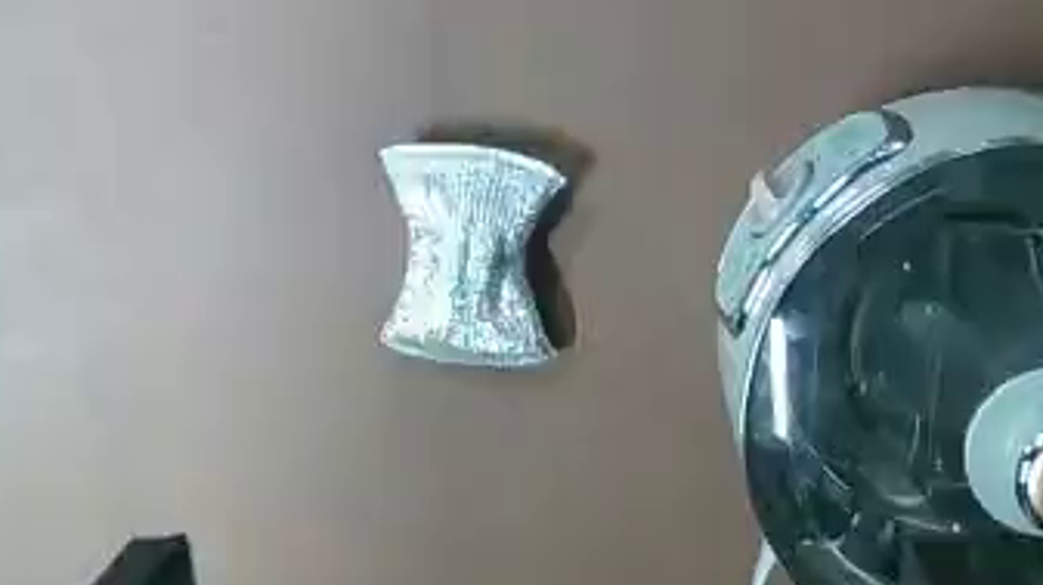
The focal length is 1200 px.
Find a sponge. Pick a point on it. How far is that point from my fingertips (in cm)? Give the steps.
Where the fingertips would meet: pixel (560, 549), depth ~ 15.6 cm
Sponge: pixel (475, 255), depth ~ 61.6 cm
Ahead = object depth - fingertip depth = 61.6 - 15.6 = 46.0 cm
Right of the fingertips ~ -6.9 cm
Down from the fingertips ~ 1.0 cm
Straight-line distance = sqrt(ahead**2 + right**2 + down**2) = sqrt(46.0**2 + (-6.9)**2 + 1.0**2) = 46.5 cm
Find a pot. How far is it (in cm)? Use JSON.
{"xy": [1025, 419], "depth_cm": 44.8}
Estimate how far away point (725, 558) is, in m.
0.65
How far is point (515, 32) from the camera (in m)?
0.61
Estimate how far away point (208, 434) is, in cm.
65.3
